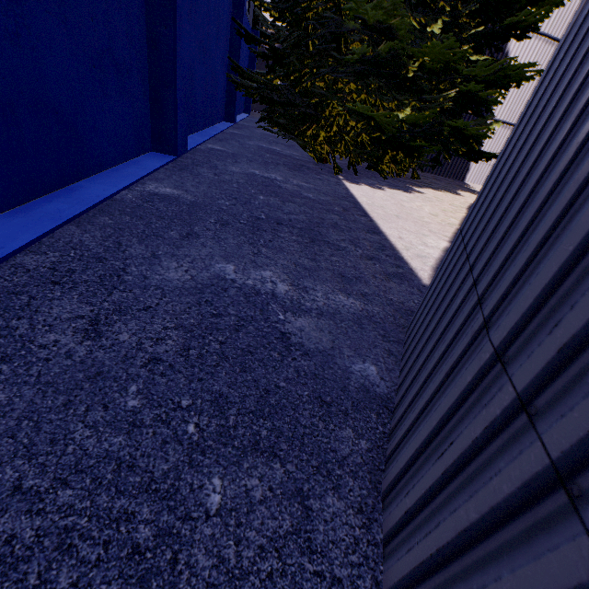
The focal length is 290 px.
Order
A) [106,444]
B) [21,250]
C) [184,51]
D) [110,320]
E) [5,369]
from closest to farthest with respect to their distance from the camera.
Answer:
1. [106,444]
2. [5,369]
3. [110,320]
4. [21,250]
5. [184,51]

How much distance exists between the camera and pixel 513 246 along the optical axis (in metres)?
1.09

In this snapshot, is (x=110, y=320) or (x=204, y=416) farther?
(x=110, y=320)

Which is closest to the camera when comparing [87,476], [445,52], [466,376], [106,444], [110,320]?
[466,376]

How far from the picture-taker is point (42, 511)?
1.13 m

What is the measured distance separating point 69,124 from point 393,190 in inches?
302

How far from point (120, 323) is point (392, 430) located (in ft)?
6.18

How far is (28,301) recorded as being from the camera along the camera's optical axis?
6.59ft

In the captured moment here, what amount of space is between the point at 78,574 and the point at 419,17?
10.9m

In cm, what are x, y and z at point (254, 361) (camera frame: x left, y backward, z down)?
(27, -199, 45)

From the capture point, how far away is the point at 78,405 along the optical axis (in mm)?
1492

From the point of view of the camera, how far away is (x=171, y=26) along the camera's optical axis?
5.10 meters

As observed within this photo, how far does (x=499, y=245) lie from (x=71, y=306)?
8.44ft

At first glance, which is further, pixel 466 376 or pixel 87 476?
pixel 87 476

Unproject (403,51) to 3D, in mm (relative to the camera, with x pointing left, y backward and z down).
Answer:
(-2410, -6508, -5379)

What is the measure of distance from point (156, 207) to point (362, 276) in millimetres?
2769

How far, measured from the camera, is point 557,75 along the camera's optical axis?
143 cm

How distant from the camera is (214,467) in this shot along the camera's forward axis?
1.38 meters

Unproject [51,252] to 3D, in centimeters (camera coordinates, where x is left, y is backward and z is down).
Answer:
(209, -253, -36)

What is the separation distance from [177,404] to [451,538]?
134 cm

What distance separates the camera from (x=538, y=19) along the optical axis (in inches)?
321

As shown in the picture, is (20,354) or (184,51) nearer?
(20,354)

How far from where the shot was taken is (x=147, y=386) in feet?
5.46
